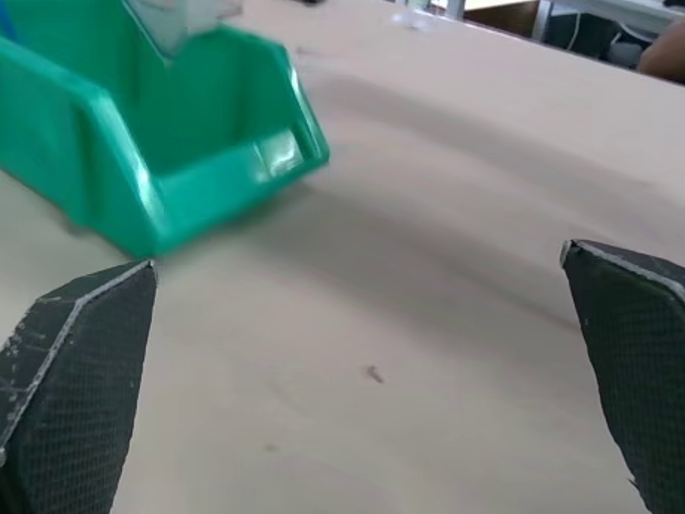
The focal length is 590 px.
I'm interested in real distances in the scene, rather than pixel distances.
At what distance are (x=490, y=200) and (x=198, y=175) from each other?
0.570 feet

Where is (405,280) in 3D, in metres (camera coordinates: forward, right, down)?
(0.267, 0.028, 0.011)

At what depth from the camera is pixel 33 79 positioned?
23.3cm

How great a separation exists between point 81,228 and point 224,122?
0.098m

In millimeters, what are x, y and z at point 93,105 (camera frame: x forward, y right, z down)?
(217, -95, -58)

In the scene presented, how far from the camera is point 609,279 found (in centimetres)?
8.8

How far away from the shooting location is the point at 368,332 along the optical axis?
0.767 feet

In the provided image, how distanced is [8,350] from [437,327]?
19.5cm

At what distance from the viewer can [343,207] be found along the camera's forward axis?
31.1 cm

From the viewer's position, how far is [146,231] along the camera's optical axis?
23.3cm

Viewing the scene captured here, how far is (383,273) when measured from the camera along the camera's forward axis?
0.269 m

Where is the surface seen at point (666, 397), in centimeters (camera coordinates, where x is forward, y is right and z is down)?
(7.5, 4.0, 1.7)

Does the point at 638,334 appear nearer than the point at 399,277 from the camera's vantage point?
Yes

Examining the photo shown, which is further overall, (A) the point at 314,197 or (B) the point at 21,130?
(A) the point at 314,197

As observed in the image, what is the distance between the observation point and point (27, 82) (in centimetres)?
23.7

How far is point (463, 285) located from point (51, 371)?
22.5cm

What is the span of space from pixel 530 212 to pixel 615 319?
26.5cm

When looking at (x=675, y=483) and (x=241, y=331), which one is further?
(x=241, y=331)

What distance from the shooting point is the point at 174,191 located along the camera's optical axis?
24.2 centimetres

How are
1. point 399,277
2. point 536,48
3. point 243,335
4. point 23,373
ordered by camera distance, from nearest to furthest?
point 23,373 < point 243,335 < point 399,277 < point 536,48

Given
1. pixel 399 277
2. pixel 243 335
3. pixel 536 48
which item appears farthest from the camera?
pixel 536 48

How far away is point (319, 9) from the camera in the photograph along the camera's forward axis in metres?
0.659
